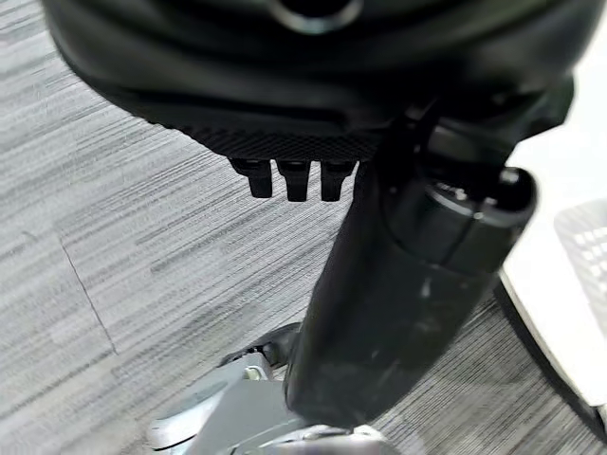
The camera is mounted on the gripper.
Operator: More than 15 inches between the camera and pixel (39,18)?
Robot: Yes.
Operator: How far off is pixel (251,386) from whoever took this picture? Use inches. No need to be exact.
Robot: 11
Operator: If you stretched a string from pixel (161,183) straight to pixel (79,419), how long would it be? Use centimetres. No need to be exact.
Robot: 47
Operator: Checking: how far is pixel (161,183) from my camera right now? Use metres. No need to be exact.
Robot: 0.64
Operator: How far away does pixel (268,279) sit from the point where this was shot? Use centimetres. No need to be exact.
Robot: 60
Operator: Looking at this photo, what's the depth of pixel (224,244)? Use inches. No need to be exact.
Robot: 24
